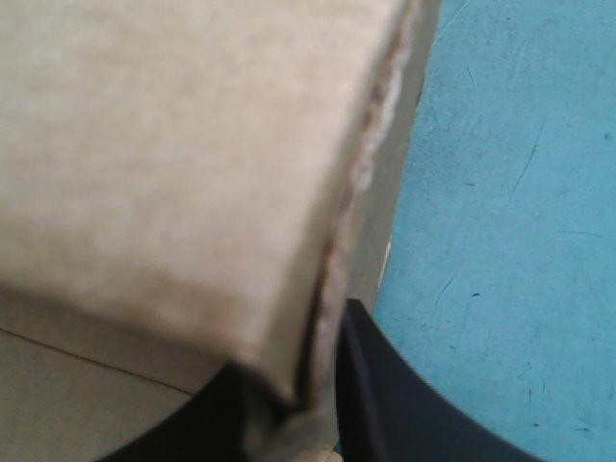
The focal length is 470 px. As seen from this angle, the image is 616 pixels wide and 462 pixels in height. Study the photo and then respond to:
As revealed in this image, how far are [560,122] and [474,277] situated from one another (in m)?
0.096

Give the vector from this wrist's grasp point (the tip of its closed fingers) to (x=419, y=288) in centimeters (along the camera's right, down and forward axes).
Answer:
(5.3, 0.6, 10.7)

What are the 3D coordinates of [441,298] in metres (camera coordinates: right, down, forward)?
(0.064, 0.043, 0.227)

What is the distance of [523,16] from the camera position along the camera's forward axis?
27.3 centimetres

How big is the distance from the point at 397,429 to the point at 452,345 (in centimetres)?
16.6

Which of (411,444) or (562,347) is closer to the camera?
(411,444)

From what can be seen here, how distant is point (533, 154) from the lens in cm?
24.6

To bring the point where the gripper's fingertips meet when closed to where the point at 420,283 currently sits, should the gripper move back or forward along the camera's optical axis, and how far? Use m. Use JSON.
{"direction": "forward", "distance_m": 0.108}

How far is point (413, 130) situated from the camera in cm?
25.7

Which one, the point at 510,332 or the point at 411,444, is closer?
the point at 411,444

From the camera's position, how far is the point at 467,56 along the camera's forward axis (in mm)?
268

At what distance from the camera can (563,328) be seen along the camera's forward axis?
21.8 centimetres

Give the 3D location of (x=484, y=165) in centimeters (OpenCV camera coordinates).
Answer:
(9.2, -2.3, 24.6)

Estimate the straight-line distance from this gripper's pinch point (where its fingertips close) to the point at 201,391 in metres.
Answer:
0.048

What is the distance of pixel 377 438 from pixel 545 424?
0.595 ft

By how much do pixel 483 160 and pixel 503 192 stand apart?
0.064 feet

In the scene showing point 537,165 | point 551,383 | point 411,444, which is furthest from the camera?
point 537,165

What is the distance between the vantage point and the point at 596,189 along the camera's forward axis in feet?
0.776

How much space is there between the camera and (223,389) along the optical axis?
7.9 cm

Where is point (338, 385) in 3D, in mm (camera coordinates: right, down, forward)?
(7, 40, 109)

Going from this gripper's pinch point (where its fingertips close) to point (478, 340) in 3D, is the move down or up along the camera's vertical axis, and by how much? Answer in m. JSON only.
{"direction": "down", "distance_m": 0.028}

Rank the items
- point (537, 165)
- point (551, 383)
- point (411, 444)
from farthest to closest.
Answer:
point (537, 165), point (551, 383), point (411, 444)

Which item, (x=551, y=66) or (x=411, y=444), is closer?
(x=411, y=444)

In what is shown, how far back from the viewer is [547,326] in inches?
8.62

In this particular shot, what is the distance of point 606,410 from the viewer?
8.11 inches

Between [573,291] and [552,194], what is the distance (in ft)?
0.156
